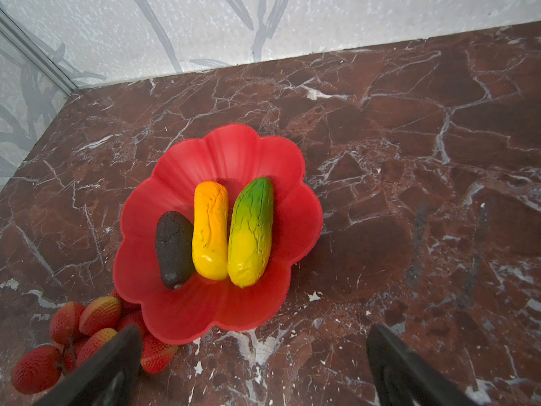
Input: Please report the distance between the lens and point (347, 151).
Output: 322 mm
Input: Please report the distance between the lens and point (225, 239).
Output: 264 mm
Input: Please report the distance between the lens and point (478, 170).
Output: 275 mm
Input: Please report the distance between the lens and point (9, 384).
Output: 271 mm
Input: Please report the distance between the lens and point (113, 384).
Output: 72 mm
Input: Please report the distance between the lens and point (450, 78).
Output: 340 mm
